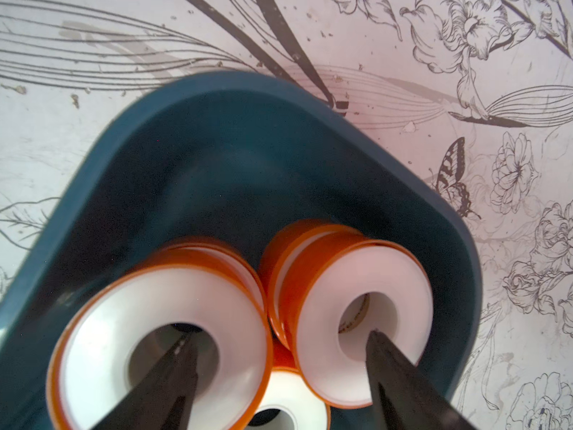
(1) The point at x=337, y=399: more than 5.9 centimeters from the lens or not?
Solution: Yes
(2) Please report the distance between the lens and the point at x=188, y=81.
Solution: About 6.9 centimeters
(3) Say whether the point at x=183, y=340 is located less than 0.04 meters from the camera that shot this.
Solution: No
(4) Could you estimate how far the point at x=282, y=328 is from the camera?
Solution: About 11.8 centimeters
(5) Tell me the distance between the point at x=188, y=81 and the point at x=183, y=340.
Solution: About 8.2 centimeters
